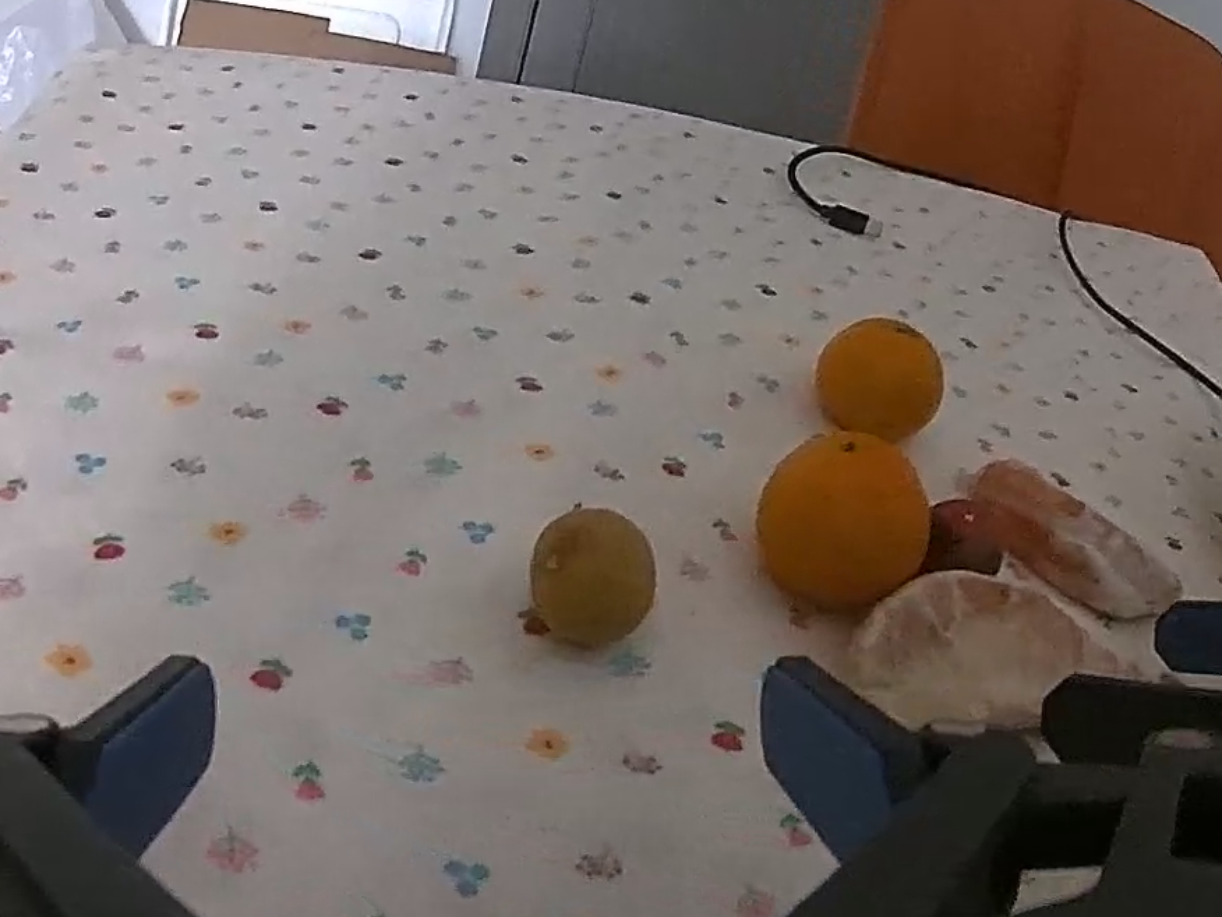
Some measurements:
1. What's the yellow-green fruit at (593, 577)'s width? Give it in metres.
About 0.026 metres, judging by the image.
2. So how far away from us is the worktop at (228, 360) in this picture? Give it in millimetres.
Roughly 264 millimetres from the viewpoint.
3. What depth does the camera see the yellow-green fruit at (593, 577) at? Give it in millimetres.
It's roughly 200 millimetres from the lens.
